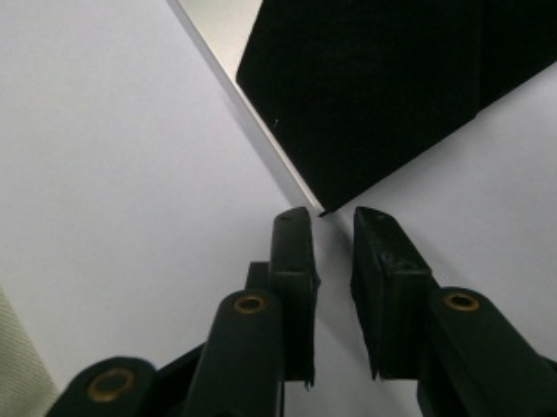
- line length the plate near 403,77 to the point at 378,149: 2.2 cm
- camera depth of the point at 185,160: 12.4 cm
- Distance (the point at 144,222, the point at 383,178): 7.4 cm
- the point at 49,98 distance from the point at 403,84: 11.4 cm
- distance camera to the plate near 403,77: 11.3 cm
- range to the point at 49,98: 13.4 cm
